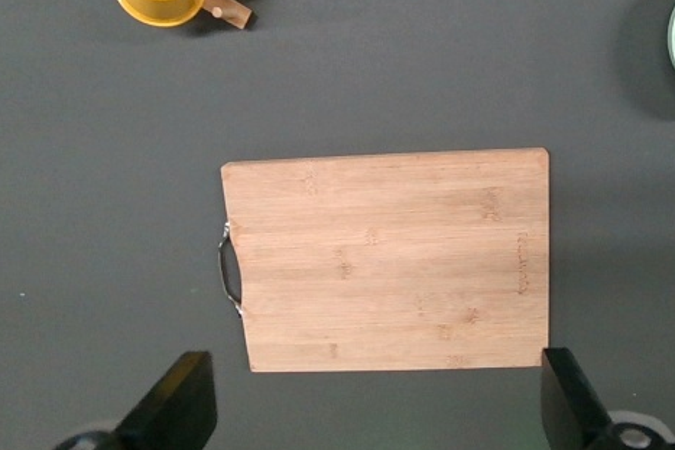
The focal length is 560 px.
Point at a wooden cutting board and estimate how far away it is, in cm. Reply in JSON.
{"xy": [402, 261], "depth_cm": 59.0}
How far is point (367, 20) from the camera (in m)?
0.544
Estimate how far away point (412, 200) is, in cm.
57.3
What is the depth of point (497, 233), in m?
0.575
